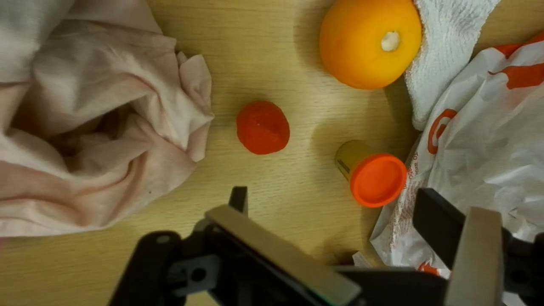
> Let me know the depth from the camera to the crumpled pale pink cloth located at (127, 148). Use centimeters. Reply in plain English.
The depth of the crumpled pale pink cloth located at (127, 148) is 20.8 centimeters.
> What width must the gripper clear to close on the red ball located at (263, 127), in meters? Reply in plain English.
Width-wise, the red ball located at (263, 127) comes in at 0.043 meters.
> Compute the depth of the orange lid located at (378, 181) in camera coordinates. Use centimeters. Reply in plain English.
The estimated depth of the orange lid located at (378, 181) from the camera is 27.8 centimeters.
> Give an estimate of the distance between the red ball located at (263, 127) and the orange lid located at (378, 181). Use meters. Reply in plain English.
The direct distance between the red ball located at (263, 127) and the orange lid located at (378, 181) works out to 0.117 meters.
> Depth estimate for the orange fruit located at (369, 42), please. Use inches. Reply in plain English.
The orange fruit located at (369, 42) is at a depth of 8.3 inches.
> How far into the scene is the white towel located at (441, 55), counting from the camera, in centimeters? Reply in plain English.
The white towel located at (441, 55) lies at roughly 25.9 centimeters from the camera.
